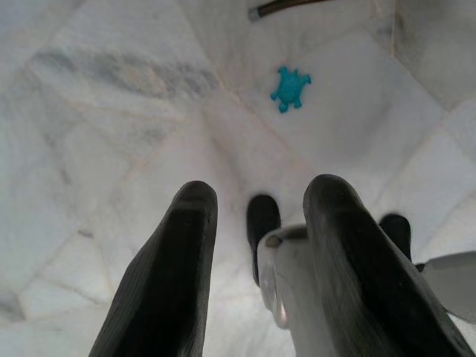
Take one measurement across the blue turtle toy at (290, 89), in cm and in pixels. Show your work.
Actual size ≈ 9.1 cm
Endpoints: (283, 112), (297, 69)
Size in pixels = √((297 − 283)² + (112 − 69)²) = 45 px
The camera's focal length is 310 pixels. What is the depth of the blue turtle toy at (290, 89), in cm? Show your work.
Distance from the camera = focal length × actual size ÷ size in pixels = 310 × 9.1 ÷ 45 = 62.7 cm
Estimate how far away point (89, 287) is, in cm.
65.4
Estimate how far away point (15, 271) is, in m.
0.656
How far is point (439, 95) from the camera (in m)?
0.647
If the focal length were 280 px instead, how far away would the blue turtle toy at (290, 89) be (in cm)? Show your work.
Distance from the camera = focal length × actual size ÷ size in pixels = 280 × 9.1 ÷ 45 = 56.6 cm
